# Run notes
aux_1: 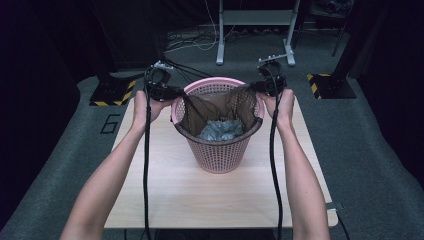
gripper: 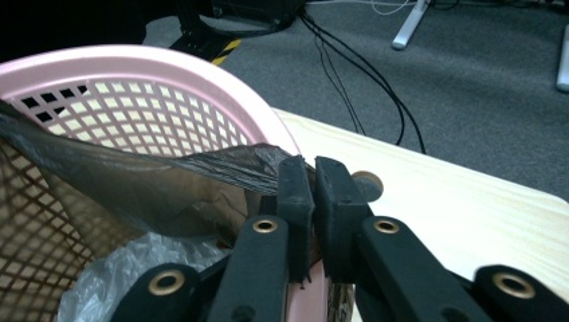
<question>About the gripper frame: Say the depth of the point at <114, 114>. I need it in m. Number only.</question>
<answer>0.21</answer>
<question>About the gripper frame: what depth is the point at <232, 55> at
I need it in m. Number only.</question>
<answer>1.58</answer>
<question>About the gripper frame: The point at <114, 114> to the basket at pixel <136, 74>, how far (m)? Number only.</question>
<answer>0.04</answer>
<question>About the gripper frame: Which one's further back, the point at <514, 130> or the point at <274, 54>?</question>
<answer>point at <274, 54></answer>
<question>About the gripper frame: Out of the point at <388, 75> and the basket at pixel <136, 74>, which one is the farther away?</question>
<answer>point at <388, 75></answer>
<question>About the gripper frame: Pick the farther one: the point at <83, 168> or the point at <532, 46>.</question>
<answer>point at <532, 46></answer>
